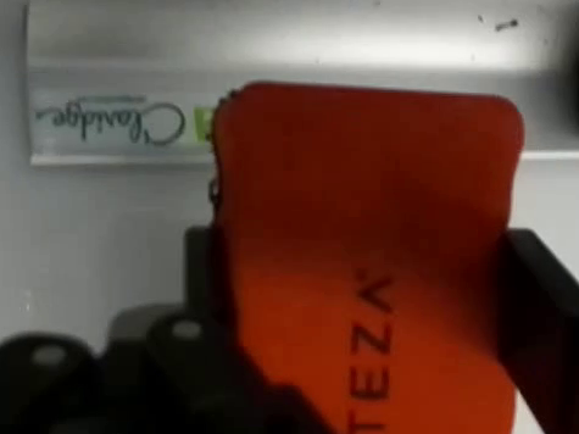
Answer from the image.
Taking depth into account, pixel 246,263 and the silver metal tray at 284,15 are 80 millimetres apart.
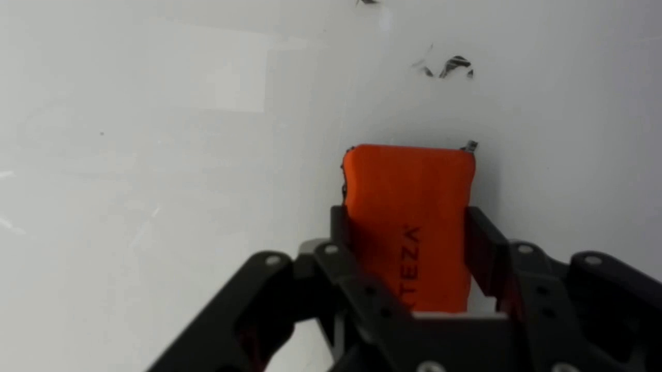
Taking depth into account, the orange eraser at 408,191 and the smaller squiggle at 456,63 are 76 millimetres apart.
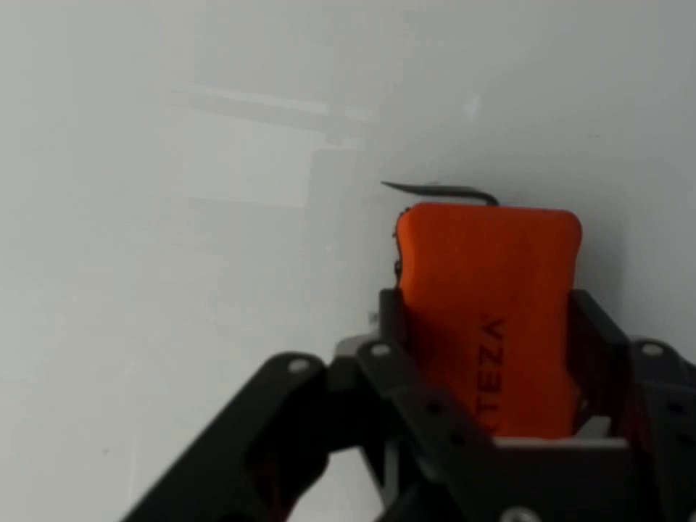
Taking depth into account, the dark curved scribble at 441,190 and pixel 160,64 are 102 millimetres apart.
